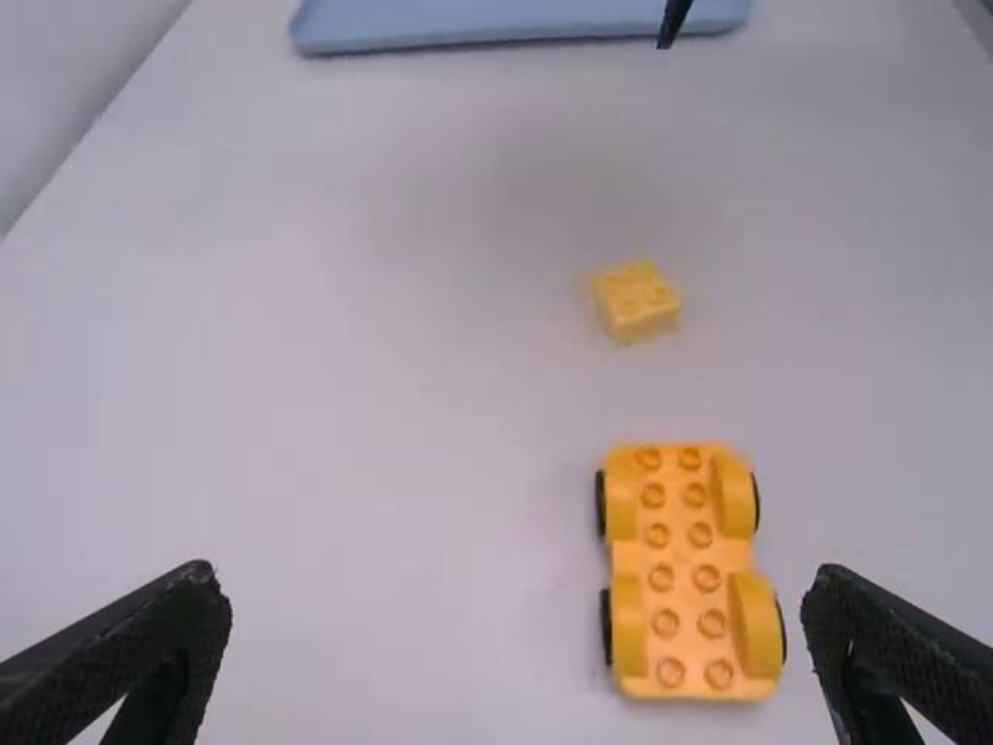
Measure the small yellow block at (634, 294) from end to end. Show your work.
Actual span ≈ 4.0 cm
Endpoints: (624, 264), (649, 337)
Apparent span = sqrt((649 - 624)^2 + (337 - 264)^2) = 77 px
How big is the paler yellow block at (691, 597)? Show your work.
Actual span ≈ 9.2 cm
Endpoints: (685, 444), (696, 697)
Apparent span = sqrt((696 - 685)^2 + (697 - 444)^2) = 253 px
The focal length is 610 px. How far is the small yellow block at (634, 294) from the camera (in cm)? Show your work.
Distance from the camera = focal length * actual span / apparent span = 610 * 4.0 / 77 = 31.7 cm
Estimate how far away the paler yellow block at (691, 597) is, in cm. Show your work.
Distance from the camera = focal length * actual span / apparent span = 610 * 9.2 / 253 = 22.2 cm
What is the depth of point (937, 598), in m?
0.23
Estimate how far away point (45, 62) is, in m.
0.47
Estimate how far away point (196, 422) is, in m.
0.31
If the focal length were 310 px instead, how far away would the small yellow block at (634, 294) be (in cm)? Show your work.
Distance from the camera = focal length * actual span / apparent span = 310 * 4.0 / 77 = 16.1 cm
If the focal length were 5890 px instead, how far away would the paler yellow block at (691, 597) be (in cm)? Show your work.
Distance from the camera = focal length * actual span / apparent span = 5890 * 9.2 / 253 = 214.2 cm
